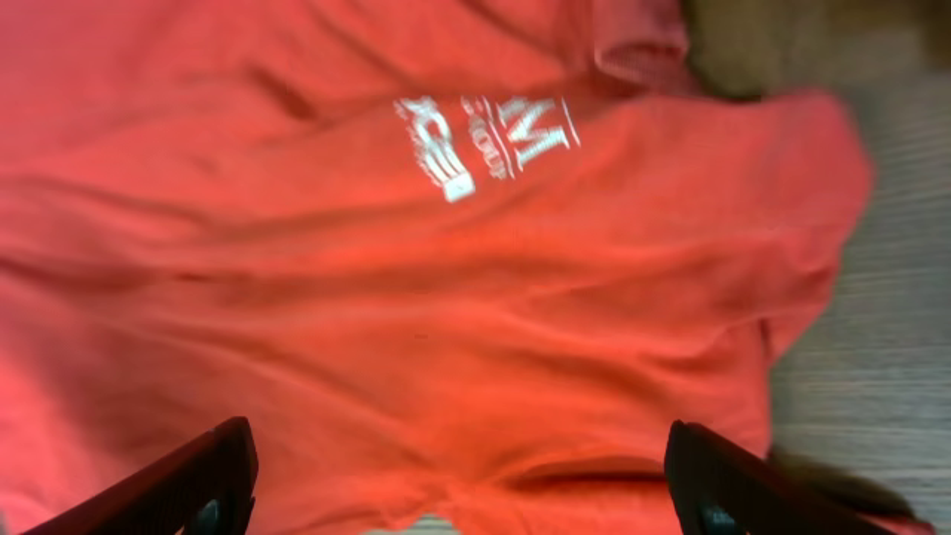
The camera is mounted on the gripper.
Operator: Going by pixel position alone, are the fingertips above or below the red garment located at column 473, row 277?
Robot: The fingertips appear below the red garment located at column 473, row 277 in the camera image.
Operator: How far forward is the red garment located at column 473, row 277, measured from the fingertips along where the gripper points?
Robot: In the pointing direction, the distance still to close between the jaws and the red garment located at column 473, row 277 is 0.156 m.
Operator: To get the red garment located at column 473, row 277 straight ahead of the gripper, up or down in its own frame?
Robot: In gripper coordinates, pointing straight at the red garment located at column 473, row 277 requires the gripper to move down.
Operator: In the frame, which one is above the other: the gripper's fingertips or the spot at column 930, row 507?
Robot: The gripper's fingertips appear above the spot at column 930, row 507 in the frame.
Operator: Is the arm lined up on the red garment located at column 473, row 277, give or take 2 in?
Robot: yes
